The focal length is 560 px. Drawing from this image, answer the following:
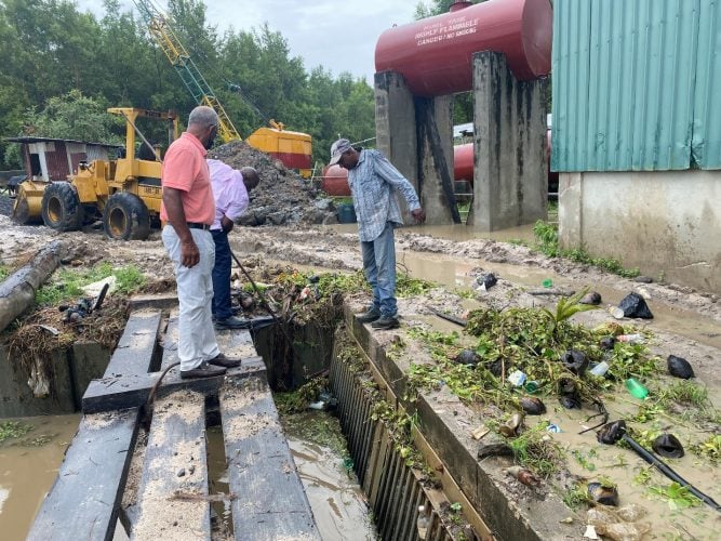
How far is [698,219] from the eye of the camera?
20.2 feet

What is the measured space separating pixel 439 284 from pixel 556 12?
169 inches

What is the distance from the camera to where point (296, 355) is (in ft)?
19.8

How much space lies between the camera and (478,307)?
5.76 meters

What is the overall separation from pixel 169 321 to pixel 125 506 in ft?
8.30

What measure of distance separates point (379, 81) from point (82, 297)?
9.69 metres

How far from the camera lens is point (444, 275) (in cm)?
805

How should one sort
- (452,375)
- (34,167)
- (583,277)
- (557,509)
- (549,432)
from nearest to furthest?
(557,509), (549,432), (452,375), (583,277), (34,167)

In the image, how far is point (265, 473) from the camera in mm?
2902

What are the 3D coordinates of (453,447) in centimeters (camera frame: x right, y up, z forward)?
(50, -96, 303)

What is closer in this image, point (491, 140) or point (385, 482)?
point (385, 482)

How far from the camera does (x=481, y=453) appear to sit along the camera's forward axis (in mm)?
2748

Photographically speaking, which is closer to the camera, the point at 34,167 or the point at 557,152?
the point at 557,152

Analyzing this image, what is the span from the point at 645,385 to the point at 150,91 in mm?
39426

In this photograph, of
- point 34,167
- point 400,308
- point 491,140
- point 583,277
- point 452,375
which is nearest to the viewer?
point 452,375

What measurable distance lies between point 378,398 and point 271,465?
1.68 meters

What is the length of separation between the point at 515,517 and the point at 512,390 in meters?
1.32

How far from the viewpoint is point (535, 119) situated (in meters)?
12.5

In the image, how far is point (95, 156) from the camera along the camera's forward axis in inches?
709

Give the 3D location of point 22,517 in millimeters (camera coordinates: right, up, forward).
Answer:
(-2391, -1745, 3949)

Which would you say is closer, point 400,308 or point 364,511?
point 364,511

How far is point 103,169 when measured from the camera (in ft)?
44.5

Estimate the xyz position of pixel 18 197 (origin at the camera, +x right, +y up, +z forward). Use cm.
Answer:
(-983, 210, 1608)
